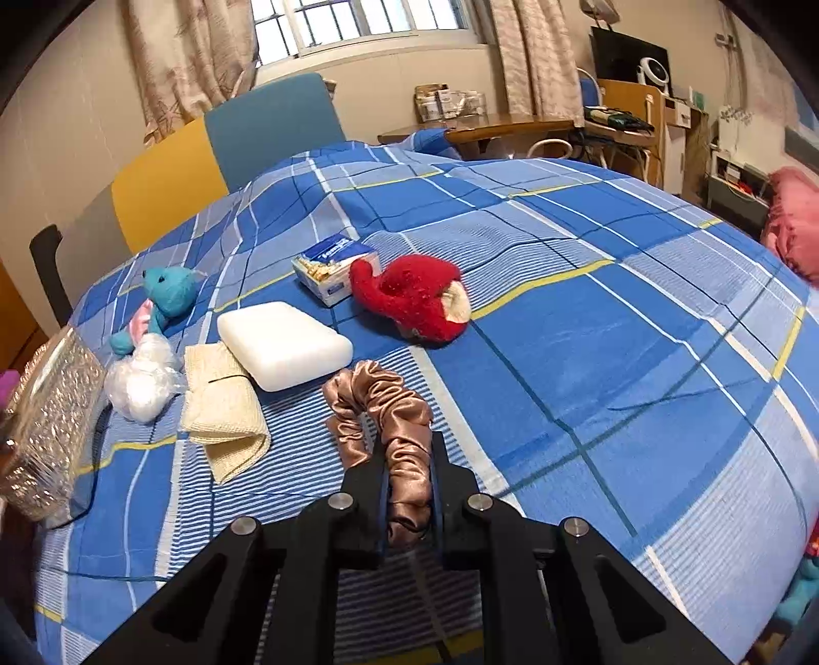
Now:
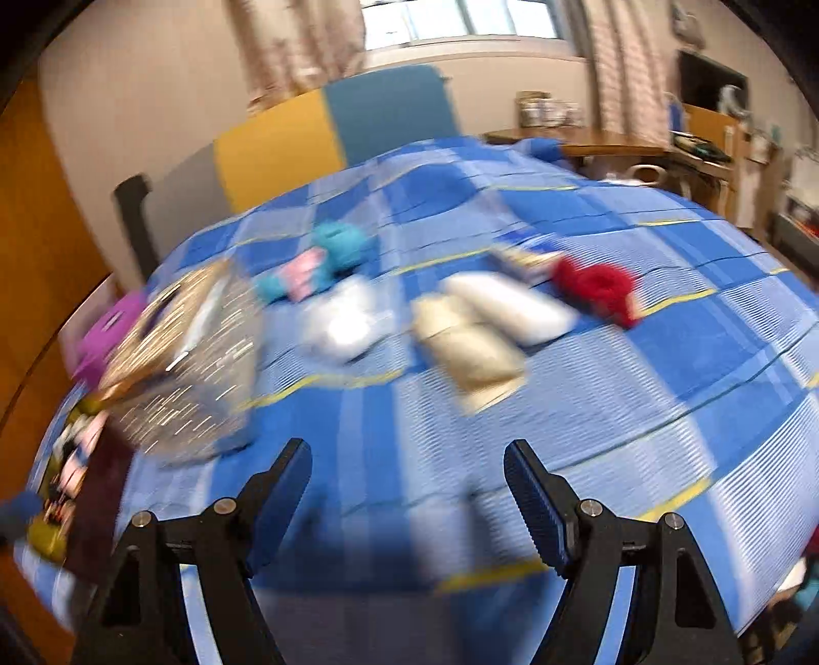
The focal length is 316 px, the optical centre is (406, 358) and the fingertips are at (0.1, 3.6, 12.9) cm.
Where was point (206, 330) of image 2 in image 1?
[36, 404]
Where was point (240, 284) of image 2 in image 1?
[80, 348]
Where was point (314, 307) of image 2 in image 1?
[116, 370]
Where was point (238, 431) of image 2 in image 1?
[70, 500]
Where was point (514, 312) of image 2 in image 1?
[259, 355]
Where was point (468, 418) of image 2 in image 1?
[218, 486]
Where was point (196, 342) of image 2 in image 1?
[27, 420]
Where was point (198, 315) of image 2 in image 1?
[32, 390]
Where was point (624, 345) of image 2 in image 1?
[420, 375]
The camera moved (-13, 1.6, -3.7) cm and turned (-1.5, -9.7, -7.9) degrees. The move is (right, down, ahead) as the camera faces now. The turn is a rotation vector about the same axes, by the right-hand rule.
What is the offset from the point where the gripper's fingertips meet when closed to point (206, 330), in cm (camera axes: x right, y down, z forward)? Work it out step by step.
Match in image 1: (36, 404)
Lens distortion: too large to triangulate
Depth ≈ 19.3 cm
Right of the camera ≈ -14.3 cm
Down from the camera ≈ -2.0 cm
Offset = (right, down, depth) - fingertips = (-14.3, -2.0, 19.3) - (0.1, 3.6, 12.9) = (-14.4, -5.6, 6.4) cm
Between the fingers? no
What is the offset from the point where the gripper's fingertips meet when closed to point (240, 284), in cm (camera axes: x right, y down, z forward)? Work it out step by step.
Match in image 1: (80, 348)
Lens distortion: too large to triangulate
Depth ≈ 27.0 cm
Right of the camera ≈ -16.1 cm
Down from the camera ≈ -7.2 cm
Offset = (right, down, depth) - fingertips = (-16.1, -7.2, 27.0) - (0.1, 3.6, 12.9) = (-16.2, -10.8, 14.1) cm
Between the fingers? no
